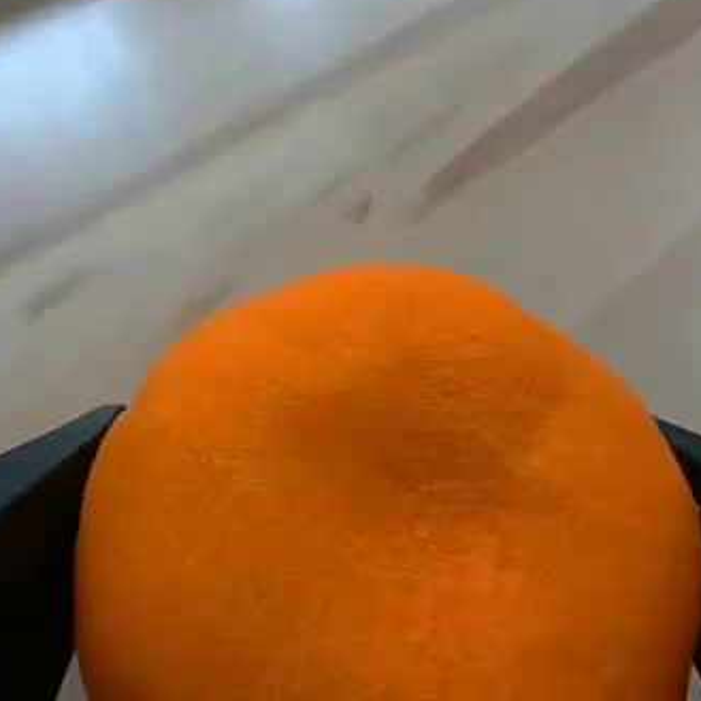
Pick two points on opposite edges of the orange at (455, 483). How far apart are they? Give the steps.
Actual size ~ 6.7 cm
Endpoints: (88, 483), (685, 483)
Apparent size = 685 - 88 = 597 px
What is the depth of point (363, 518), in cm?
7.0
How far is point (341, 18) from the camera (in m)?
0.20
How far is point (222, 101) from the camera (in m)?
0.18
